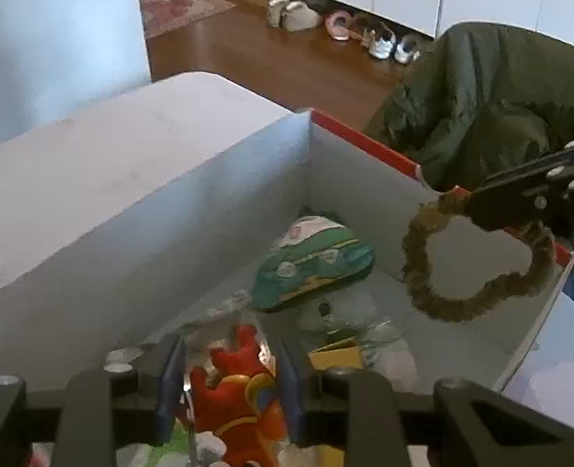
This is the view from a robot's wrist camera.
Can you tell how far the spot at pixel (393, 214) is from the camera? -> Maybe 0.357 metres.
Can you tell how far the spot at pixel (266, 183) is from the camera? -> Maybe 0.369 metres.
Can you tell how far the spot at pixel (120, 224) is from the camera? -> Maybe 0.287 metres.
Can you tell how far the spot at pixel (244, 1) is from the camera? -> Maybe 2.700 metres.
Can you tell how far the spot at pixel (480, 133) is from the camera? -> Maybe 0.738 metres.
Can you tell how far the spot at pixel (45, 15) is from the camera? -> Maybe 1.075 metres.
